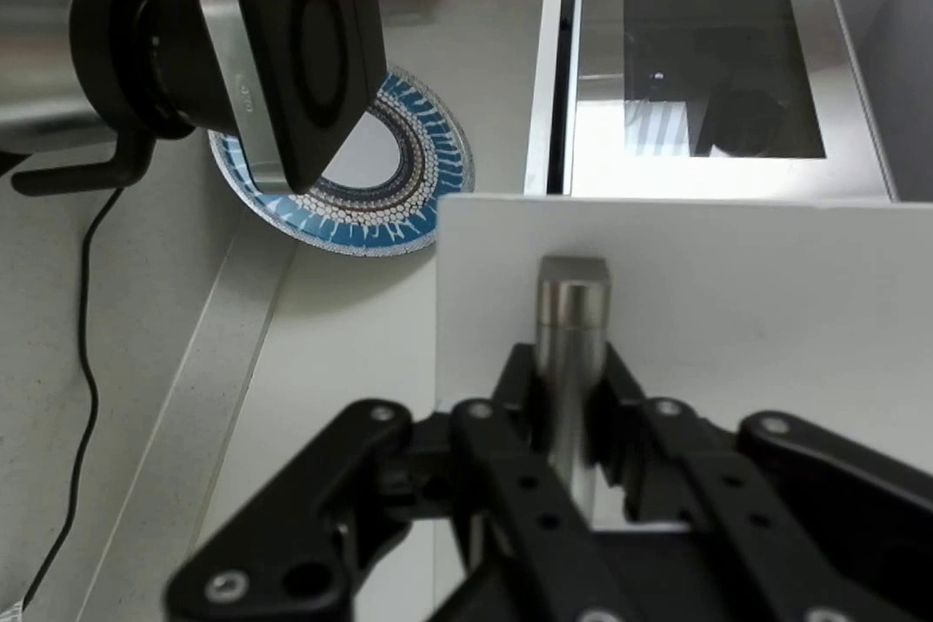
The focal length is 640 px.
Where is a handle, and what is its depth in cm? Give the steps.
Pixel: (108, 175)
Endpoints: (30, 196), (153, 147)
Span in the image = sqrt((153 - 30)**2 + (196 - 147)**2) = 132 px
Actual span ~ 11.0 cm
Depth = focal length * actual span / span in the image = 640 * 11.0 / 132 = 53.3 cm
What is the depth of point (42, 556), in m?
0.676
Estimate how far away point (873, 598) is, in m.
0.072
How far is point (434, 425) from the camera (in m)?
0.120
